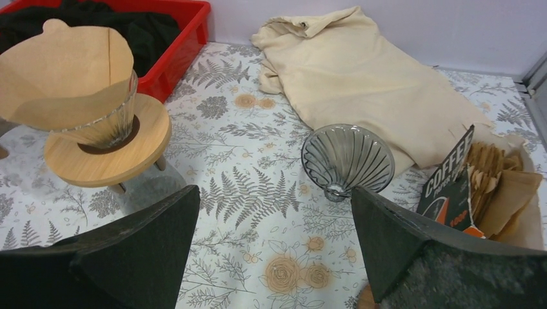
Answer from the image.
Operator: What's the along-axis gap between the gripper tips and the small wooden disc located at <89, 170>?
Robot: 0.070 metres or so.
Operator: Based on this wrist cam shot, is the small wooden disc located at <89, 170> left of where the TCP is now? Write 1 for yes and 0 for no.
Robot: 1
